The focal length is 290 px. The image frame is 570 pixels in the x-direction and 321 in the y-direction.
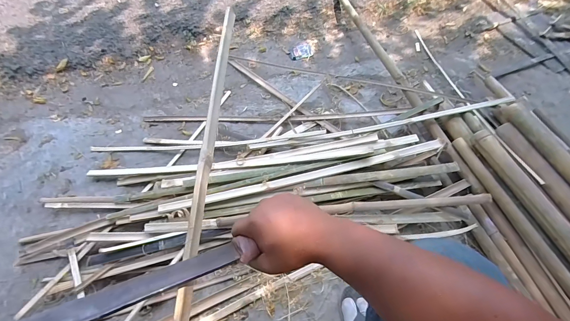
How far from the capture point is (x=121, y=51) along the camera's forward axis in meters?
1.442

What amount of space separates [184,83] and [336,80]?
27.18 inches

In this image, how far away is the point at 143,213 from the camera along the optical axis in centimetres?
87.0

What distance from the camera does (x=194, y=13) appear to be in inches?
60.64

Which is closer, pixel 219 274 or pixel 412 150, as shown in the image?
pixel 219 274

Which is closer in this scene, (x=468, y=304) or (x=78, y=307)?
(x=468, y=304)

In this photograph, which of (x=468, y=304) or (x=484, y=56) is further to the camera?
(x=484, y=56)

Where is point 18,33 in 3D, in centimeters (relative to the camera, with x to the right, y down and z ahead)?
(-143.5, -68.2, 154.8)

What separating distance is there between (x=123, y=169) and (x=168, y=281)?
2.799 feet

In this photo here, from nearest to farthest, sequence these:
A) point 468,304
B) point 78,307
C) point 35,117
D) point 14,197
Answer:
point 468,304 < point 78,307 < point 14,197 < point 35,117

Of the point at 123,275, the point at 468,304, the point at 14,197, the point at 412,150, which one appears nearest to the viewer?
the point at 468,304

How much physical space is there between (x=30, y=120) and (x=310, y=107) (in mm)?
1214

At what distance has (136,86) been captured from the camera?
52.57 inches

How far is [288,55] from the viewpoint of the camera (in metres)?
1.378

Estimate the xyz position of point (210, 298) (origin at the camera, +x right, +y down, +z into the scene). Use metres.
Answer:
(-0.201, 0.371, 0.772)

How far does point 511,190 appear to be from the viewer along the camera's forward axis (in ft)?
2.599

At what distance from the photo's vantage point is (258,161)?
3.076ft

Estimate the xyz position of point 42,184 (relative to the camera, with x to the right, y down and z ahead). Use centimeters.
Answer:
(-87.6, 8.5, 103.6)

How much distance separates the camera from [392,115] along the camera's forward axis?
1083 millimetres

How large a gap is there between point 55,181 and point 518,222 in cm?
147.9

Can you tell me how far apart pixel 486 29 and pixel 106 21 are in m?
1.962

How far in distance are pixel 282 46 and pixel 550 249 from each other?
125.5cm

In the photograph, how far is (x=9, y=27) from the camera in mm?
1600
